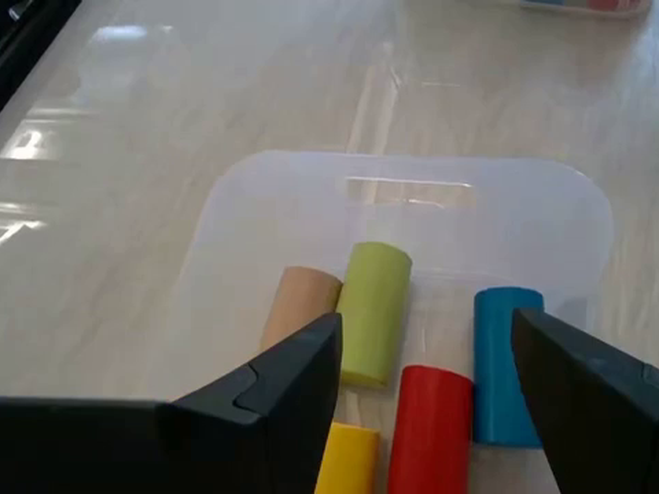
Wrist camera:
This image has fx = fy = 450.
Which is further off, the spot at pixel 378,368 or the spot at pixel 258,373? the spot at pixel 378,368
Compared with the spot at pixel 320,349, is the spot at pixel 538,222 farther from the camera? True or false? true
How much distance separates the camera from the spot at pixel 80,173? about 0.310m
